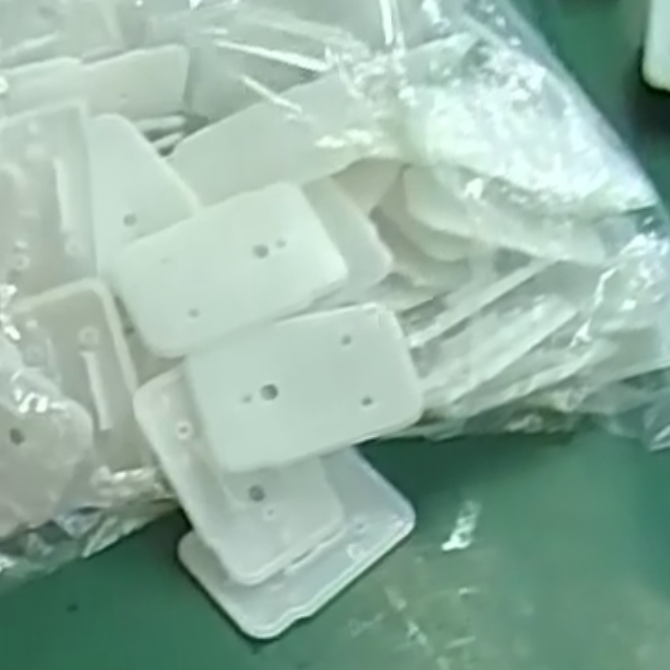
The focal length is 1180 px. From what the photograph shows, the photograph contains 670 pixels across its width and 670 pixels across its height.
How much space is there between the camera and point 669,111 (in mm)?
523

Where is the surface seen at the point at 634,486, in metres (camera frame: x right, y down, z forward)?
(0.096, 0.049, 0.391)

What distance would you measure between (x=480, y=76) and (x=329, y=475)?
0.494 ft

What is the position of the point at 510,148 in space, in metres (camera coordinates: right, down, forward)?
(0.057, -0.061, 0.397)

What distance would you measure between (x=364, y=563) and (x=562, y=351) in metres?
0.093

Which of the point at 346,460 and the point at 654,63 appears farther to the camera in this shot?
the point at 654,63

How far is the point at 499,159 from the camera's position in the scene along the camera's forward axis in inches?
15.34

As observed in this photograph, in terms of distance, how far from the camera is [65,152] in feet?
1.229

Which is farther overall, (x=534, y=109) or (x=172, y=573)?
(x=534, y=109)

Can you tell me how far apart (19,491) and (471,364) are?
0.146 m

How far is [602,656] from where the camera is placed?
1.157ft

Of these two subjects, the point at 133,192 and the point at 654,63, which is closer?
the point at 133,192

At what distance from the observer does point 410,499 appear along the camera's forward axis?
0.380 m

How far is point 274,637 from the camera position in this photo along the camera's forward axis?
34.8 centimetres

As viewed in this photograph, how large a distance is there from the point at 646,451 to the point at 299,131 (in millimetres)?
154

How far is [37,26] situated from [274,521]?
19.4 cm

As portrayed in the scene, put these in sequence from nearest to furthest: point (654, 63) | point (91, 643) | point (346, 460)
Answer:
point (91, 643) → point (346, 460) → point (654, 63)

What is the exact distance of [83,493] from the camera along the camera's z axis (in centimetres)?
35.1

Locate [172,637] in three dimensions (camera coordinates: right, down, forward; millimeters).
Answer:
(-48, 90, 344)

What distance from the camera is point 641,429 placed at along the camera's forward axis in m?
0.399

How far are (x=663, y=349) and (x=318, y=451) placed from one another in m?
0.124

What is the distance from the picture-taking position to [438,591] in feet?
1.190

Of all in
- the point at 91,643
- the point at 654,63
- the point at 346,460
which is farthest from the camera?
the point at 654,63
